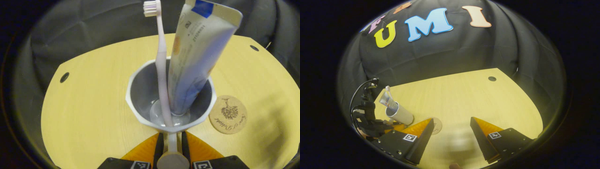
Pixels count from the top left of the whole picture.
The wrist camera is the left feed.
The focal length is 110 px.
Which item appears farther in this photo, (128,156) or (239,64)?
(239,64)

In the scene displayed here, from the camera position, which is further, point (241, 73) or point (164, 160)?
point (241, 73)

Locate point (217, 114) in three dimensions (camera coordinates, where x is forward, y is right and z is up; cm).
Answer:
(15.0, 11.6, -6.1)

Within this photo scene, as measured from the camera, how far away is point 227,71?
21.1 cm

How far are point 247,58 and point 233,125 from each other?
287 mm

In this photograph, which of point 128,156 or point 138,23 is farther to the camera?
point 138,23

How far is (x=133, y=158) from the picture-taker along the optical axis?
0.231 ft

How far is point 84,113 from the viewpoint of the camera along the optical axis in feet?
0.662

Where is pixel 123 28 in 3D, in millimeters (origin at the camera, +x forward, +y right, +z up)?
(408, -134, 285)

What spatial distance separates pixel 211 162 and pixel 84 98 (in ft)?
0.933

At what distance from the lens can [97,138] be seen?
0.533 feet

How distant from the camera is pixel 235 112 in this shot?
0.462ft

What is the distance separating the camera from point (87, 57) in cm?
37.5

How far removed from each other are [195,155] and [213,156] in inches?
0.65

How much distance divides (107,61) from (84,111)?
0.616ft

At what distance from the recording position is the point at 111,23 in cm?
37.5

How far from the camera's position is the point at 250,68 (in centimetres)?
20.8
